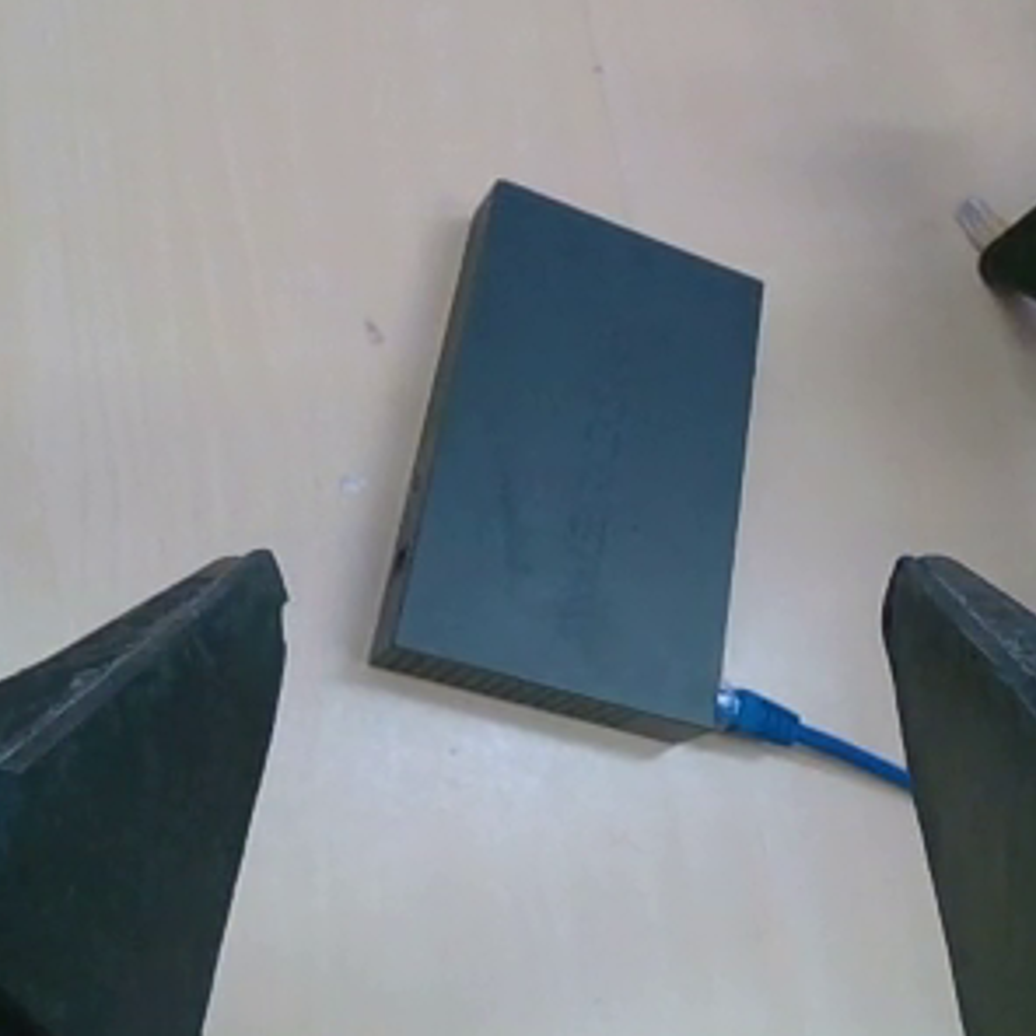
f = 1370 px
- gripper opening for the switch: 10.2 cm.
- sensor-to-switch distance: 41.4 cm.
